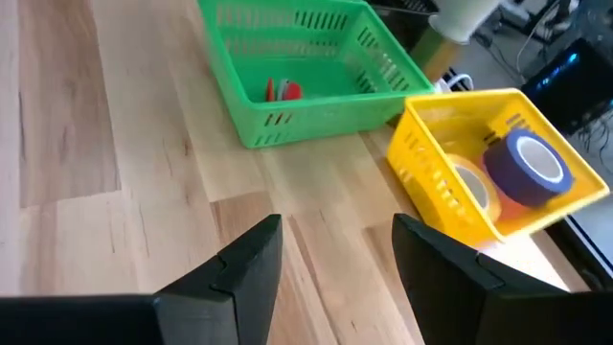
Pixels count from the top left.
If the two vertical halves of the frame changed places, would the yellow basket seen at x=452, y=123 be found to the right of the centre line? no
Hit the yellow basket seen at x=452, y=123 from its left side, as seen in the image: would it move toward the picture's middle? no
